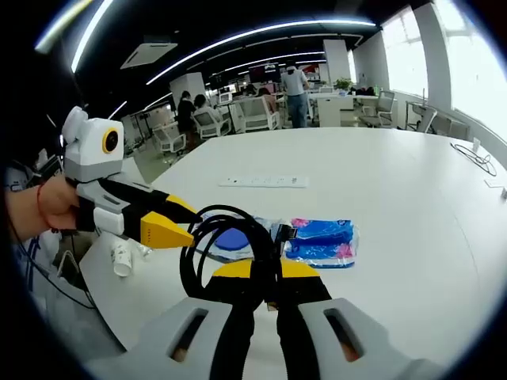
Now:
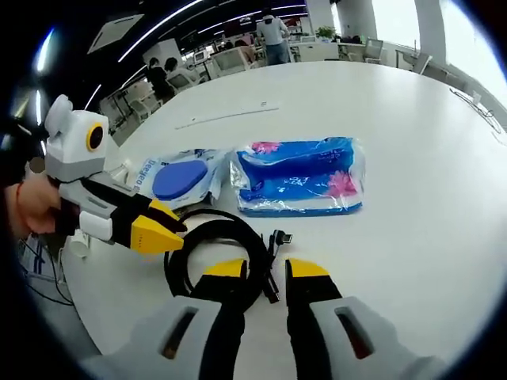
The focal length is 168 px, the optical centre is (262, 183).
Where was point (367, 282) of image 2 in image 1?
[353, 303]
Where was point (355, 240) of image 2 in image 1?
[348, 282]
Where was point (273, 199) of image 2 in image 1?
[304, 258]
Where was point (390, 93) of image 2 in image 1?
[393, 169]
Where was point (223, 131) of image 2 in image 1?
[263, 200]
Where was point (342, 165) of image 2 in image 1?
[346, 240]
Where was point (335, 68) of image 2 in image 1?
[351, 135]
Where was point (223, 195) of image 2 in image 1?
hidden
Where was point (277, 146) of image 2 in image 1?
[307, 223]
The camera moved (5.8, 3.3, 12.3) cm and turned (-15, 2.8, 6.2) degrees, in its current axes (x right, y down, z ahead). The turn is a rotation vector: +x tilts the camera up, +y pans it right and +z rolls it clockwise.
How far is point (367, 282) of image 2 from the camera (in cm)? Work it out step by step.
In image 1: (353, 303)
Lens distortion: too large to triangulate
Depth ≈ 10.2 cm
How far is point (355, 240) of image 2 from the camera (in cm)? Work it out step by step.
In image 1: (348, 282)
Lens distortion: too large to triangulate
Depth ≈ 13.0 cm
